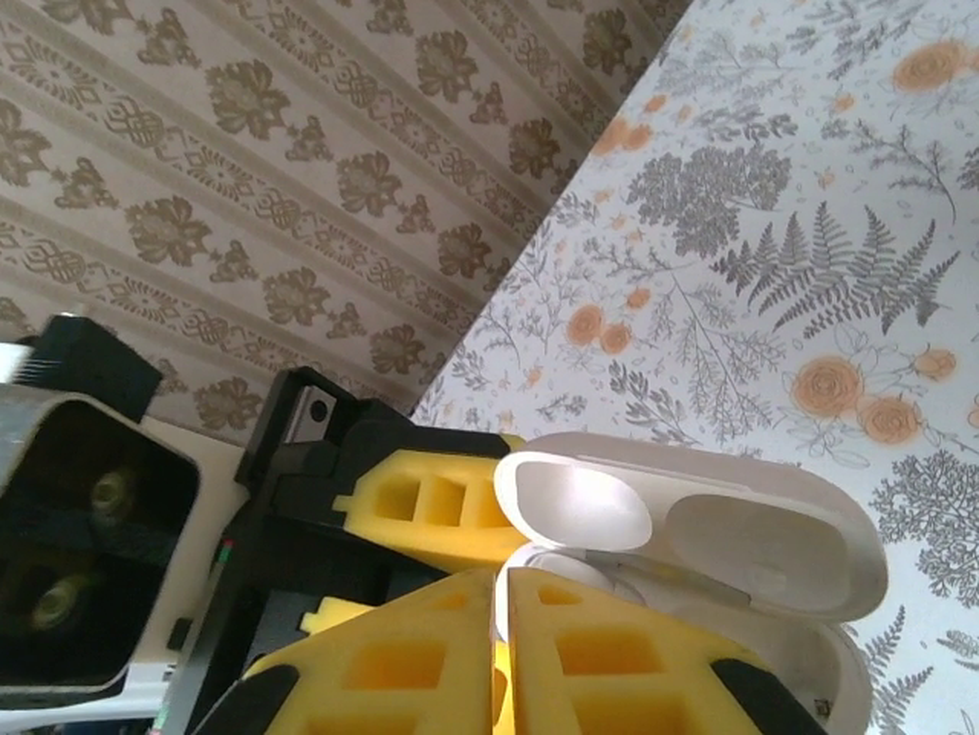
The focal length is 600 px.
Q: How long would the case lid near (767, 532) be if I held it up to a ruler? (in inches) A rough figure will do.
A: It comes to about 2 inches.
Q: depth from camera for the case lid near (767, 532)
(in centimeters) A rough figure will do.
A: Roughly 9 centimeters.
